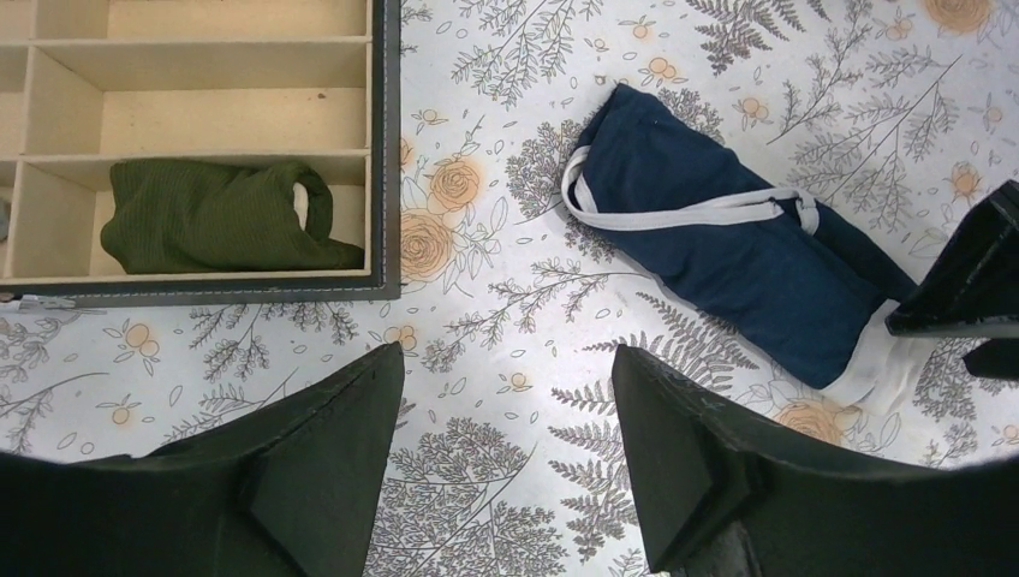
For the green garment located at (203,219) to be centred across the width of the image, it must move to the right.
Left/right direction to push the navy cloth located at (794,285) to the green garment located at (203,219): left.
